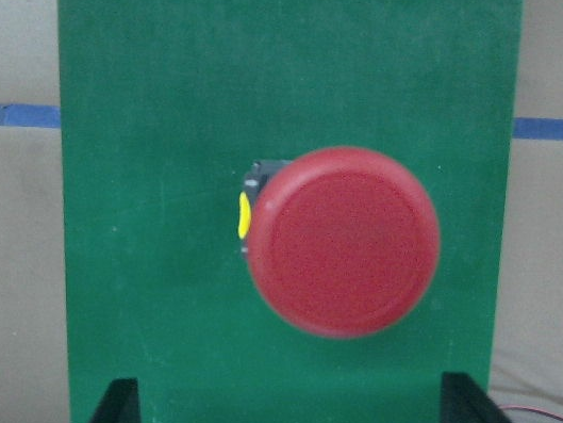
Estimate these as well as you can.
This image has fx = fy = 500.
Prompt: Tell me if the red button would slide into a 3 centimetres opening without touching the sides.
Response: No.

Prompt: Checking: how far is the red button from my camera right now, in centimetres? Use a full sentence.
Response: From the lens, the red button is about 13.8 centimetres away.

